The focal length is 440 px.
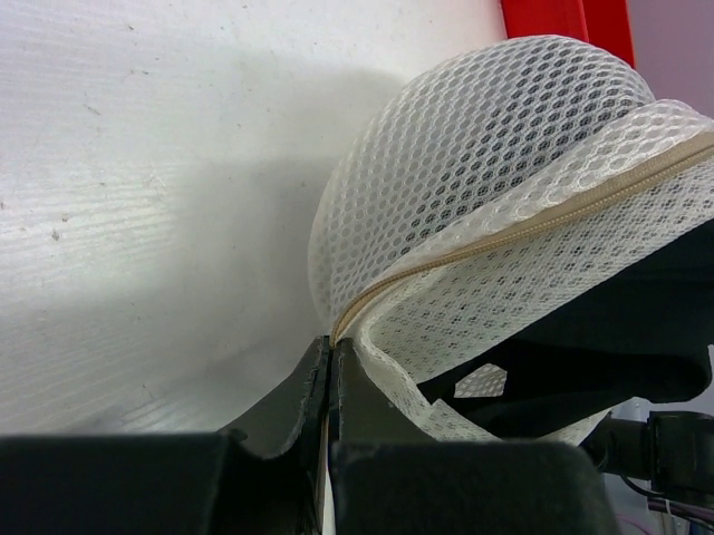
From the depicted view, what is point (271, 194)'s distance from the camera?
0.714 feet

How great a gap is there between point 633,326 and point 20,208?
21.2 centimetres

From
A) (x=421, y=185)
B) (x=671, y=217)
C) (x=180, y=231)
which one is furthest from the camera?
(x=180, y=231)

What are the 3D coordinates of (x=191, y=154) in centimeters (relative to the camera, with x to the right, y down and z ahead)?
(-7.5, -5.0, 18.7)

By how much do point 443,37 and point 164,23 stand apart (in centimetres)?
25.4

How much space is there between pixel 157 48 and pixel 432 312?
158 millimetres

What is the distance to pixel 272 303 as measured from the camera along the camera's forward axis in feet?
0.696

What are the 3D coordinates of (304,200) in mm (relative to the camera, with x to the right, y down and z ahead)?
(-32, -38, 233)

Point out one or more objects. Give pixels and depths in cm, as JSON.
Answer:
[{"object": "laundry bag", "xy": [491, 167], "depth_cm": 12.8}]

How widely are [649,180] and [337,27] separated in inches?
8.68

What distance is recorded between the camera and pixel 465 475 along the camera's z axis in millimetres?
32

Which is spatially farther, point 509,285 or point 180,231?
point 180,231

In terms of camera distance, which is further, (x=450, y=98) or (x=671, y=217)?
(x=450, y=98)

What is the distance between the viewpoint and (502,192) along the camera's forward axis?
12.5cm

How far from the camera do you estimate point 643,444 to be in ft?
1.519

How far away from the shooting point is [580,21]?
41.2cm

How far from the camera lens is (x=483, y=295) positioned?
0.127 meters

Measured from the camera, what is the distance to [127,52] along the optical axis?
0.171 meters
